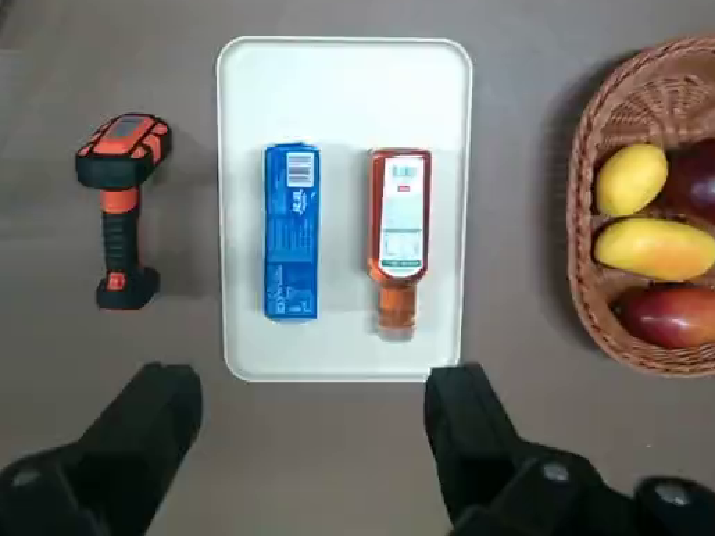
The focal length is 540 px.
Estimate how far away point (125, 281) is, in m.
0.503
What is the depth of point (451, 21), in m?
0.559
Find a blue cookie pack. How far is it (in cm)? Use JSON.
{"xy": [293, 233], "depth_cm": 53.4}
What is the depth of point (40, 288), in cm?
60.1
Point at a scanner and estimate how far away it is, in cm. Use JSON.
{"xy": [122, 208], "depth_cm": 49.2}
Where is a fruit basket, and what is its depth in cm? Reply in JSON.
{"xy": [594, 286], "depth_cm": 57.3}
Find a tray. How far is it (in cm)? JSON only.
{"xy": [346, 63], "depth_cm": 56.3}
